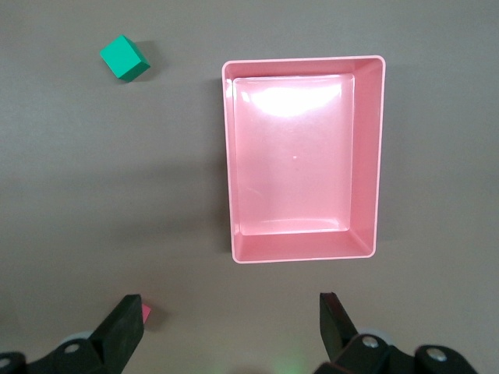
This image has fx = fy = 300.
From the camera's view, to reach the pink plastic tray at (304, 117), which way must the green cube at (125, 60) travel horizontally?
right

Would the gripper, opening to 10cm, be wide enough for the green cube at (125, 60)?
yes

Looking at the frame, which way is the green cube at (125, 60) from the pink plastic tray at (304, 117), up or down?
up

